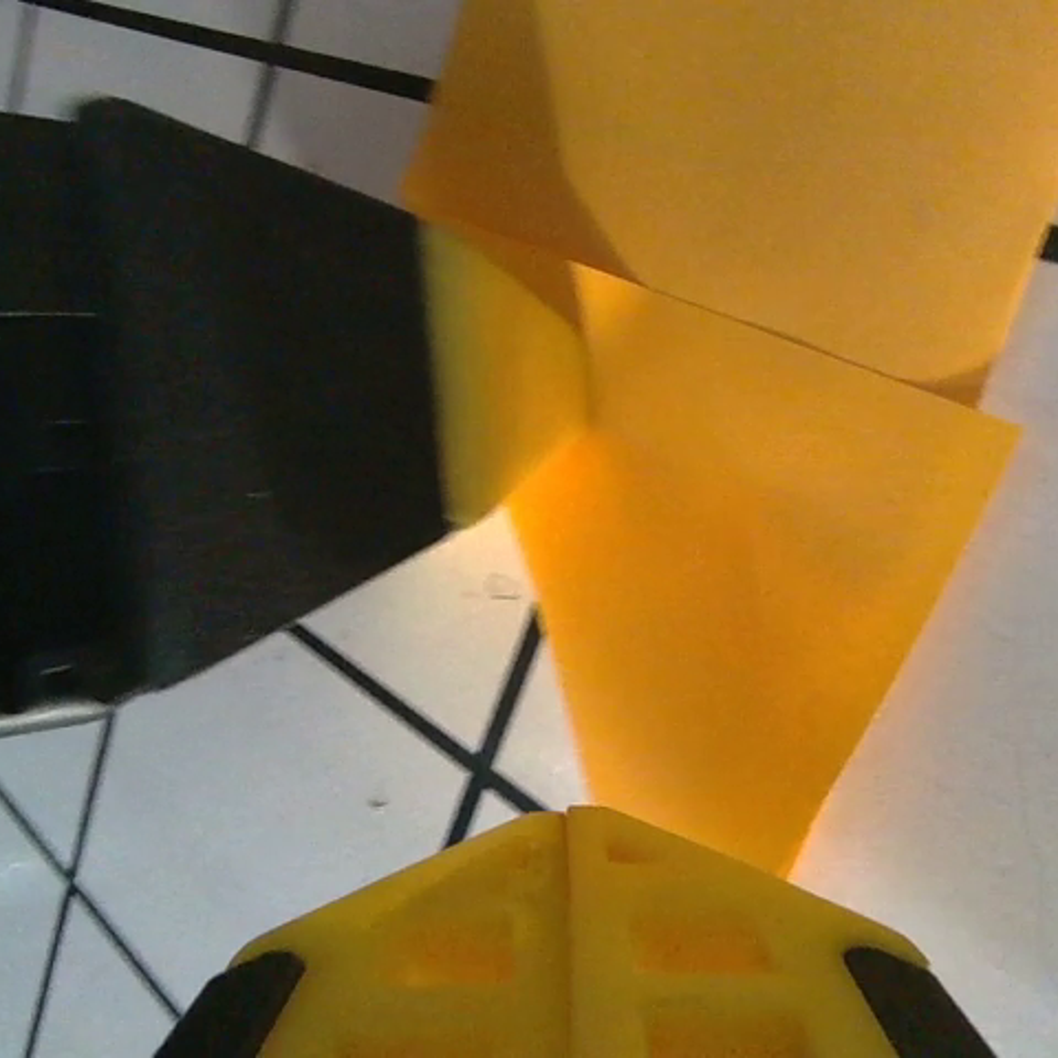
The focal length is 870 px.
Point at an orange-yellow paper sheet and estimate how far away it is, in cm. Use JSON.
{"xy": [783, 203], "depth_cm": 11.4}
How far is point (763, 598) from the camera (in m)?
0.116
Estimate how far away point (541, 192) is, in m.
0.134
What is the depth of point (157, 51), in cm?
18.9
